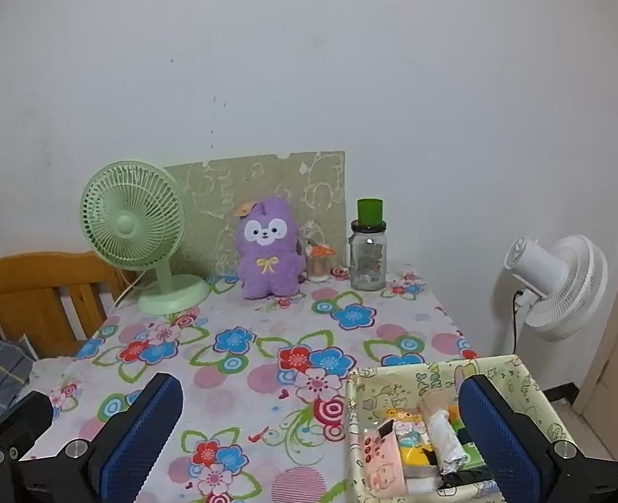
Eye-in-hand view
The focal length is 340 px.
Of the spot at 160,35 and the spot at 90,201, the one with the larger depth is the spot at 160,35.
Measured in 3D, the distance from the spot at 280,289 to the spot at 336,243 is 20.3 centimeters.
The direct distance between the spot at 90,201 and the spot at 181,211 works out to 18.2 centimeters.
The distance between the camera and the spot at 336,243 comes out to 81.2 centimeters.
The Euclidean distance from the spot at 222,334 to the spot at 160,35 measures 69.2 centimeters.
